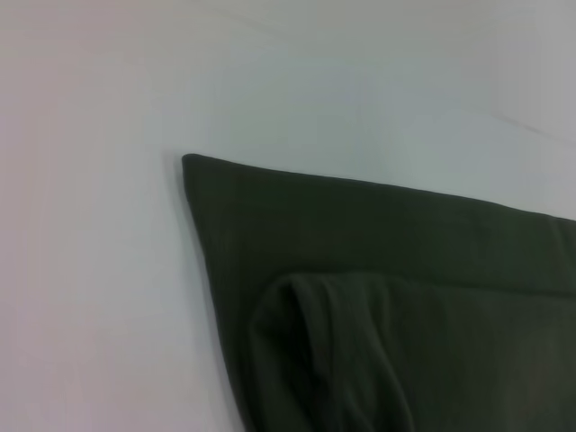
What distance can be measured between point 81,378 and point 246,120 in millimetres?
139

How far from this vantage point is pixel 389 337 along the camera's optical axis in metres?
0.24

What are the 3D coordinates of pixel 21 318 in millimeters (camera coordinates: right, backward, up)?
(-84, -178, -32)

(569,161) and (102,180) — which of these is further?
(569,161)

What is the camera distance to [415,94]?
0.34 meters

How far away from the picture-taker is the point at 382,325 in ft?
0.80

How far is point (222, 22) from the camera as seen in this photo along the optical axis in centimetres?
28.7

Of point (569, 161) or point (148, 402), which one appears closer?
point (148, 402)

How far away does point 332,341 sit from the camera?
0.22 m

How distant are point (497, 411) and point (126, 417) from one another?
6.77 inches

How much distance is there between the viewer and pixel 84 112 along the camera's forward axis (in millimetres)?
223

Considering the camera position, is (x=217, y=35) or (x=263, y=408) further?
(x=217, y=35)

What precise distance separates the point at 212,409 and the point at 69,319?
0.06m

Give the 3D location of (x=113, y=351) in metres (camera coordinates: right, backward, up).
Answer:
(-0.057, -0.187, -0.045)

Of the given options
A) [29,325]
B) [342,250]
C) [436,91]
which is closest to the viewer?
[29,325]

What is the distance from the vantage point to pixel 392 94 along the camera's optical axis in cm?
33.3

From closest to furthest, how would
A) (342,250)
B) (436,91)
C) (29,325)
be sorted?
(29,325), (342,250), (436,91)

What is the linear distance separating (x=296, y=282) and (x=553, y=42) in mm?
398

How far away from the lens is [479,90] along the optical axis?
38.6cm

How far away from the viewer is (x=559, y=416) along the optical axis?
0.918 ft

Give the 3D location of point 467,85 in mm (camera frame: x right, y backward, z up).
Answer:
(128, -382, 92)

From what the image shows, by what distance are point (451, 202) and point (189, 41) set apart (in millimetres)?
165

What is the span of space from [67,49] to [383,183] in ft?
0.54
